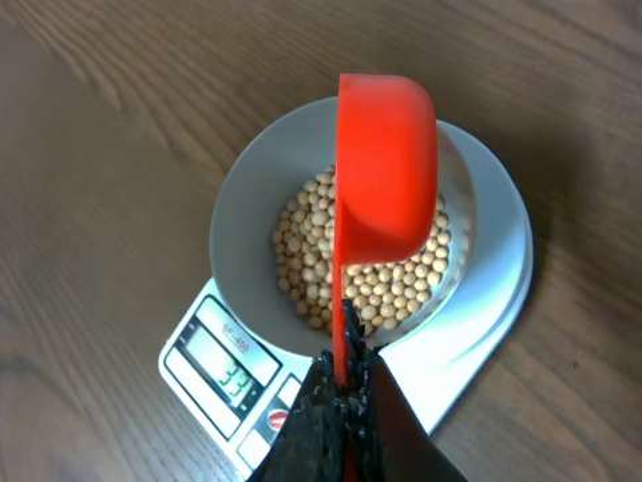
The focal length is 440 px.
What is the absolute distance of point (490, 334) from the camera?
202 mm

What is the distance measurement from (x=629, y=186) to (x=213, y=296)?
0.24 m

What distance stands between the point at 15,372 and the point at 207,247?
0.18 meters

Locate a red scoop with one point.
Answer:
[384,159]

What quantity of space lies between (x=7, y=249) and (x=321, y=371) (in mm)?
393

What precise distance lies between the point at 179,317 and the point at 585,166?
26.7 centimetres

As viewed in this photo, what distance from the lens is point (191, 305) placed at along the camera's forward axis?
27.3cm

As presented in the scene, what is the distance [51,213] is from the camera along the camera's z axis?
372mm

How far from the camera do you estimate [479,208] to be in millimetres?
207

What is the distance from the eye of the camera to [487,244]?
202mm

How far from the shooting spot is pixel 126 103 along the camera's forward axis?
379 millimetres

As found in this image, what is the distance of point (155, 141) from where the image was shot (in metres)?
0.35

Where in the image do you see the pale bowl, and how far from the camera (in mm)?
(240, 201), 218 mm

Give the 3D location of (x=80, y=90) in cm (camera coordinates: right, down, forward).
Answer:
(-22.2, -14.0, 40.7)

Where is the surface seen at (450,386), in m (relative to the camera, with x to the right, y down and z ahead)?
(0.062, 0.070, 0.206)

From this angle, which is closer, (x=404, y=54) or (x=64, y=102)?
(x=404, y=54)

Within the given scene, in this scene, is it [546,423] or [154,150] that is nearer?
[546,423]

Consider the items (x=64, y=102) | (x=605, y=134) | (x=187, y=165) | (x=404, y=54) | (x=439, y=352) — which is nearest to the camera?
(x=439, y=352)

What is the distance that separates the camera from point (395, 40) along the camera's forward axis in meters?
0.30
